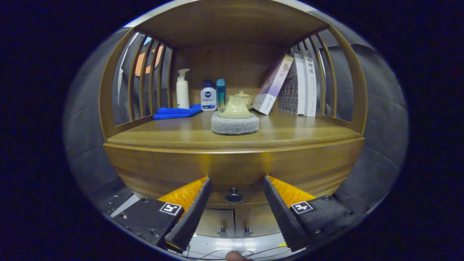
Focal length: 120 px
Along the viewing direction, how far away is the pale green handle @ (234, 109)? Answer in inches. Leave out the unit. 6.3
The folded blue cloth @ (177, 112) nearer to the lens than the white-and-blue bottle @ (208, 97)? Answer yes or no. yes
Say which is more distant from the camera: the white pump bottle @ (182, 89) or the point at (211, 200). white pump bottle @ (182, 89)
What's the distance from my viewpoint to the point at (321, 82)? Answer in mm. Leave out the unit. 246
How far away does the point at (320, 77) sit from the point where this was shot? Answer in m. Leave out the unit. 0.244
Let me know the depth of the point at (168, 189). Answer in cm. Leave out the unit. 14.2
